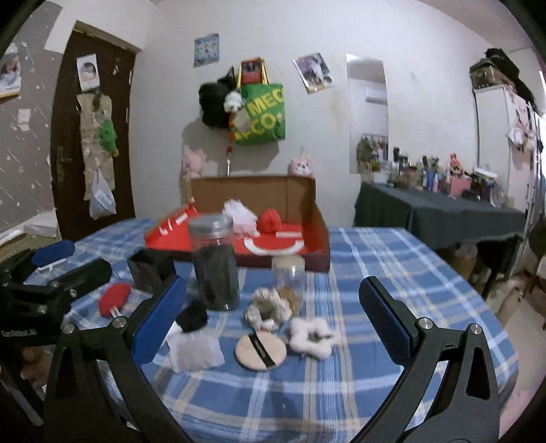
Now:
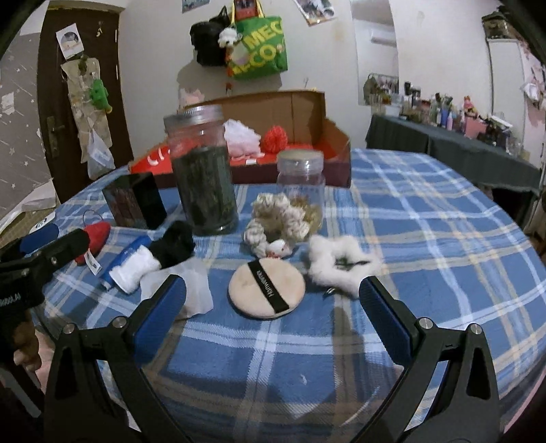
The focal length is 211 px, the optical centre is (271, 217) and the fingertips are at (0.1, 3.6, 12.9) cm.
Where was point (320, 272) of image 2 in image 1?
[296, 343]
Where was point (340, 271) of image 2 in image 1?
[311, 343]
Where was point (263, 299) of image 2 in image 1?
[258, 359]
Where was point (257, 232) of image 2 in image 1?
[255, 313]
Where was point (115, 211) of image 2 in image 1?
[137, 277]
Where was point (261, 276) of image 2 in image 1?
[257, 344]
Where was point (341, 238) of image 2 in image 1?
[314, 319]
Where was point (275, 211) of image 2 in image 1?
[269, 302]
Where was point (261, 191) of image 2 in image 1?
[258, 281]
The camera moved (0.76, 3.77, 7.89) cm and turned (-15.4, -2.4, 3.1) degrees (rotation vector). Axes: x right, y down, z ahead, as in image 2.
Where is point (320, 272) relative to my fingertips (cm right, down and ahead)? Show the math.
In image 1: (296, 343)
Lens distortion: too large to triangulate
Depth ≈ 14.3 cm
Right of the camera ≈ 3.5 cm
Down from the camera ≈ 3.9 cm
Offset = (right, down, depth) - fingertips = (3.5, 3.9, 14.3) - (0.1, 3.6, 12.9) = (3.4, 0.3, 1.4) cm
Would the fingertips close on that exact spot? maybe
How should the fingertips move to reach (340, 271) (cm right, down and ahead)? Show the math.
In image 1: (311, 343)
Lens distortion: too large to triangulate
Depth ≈ 14.2 cm
Right of the camera ≈ 5.0 cm
Down from the camera ≈ 3.9 cm
Offset = (right, down, depth) - fingertips = (5.0, 3.9, 14.2) - (0.1, 3.6, 12.9) = (4.9, 0.3, 1.3) cm
Would the fingertips close on that exact spot? maybe
